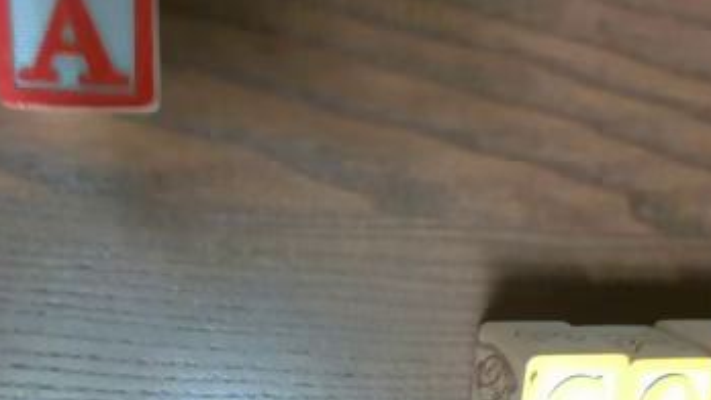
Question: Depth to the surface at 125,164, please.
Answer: Close to 0.164 m.

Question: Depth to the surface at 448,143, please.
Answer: Close to 0.185 m.

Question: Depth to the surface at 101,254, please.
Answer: Close to 0.165 m.

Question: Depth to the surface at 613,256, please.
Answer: Close to 0.203 m.

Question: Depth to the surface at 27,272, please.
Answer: Close to 0.161 m.

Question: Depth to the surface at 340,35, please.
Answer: Close to 0.174 m.

